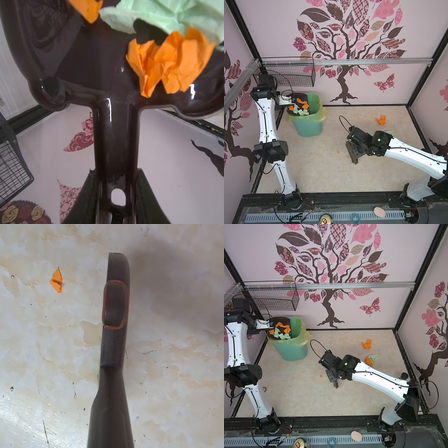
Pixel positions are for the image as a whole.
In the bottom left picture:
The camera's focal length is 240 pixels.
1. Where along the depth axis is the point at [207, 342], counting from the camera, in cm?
about 30.0 centimeters
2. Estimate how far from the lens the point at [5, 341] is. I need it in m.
about 0.291 meters
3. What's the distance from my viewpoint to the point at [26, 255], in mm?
about 293 millimeters
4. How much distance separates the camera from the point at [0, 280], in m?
about 0.292 meters
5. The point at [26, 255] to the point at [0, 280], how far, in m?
about 0.042 meters
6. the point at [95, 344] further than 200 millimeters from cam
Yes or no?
yes
